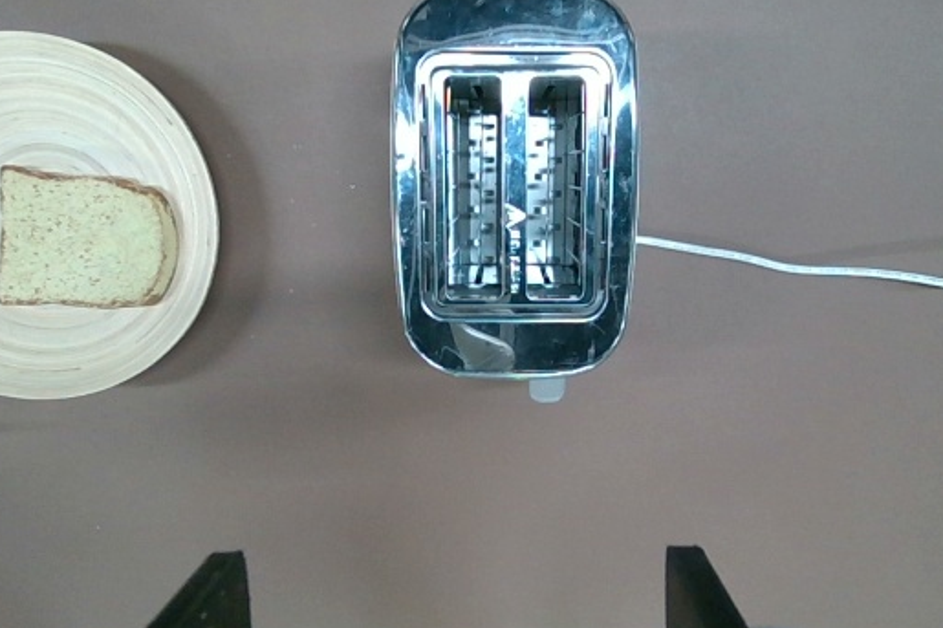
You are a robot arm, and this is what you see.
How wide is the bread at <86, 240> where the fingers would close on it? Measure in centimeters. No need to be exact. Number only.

11

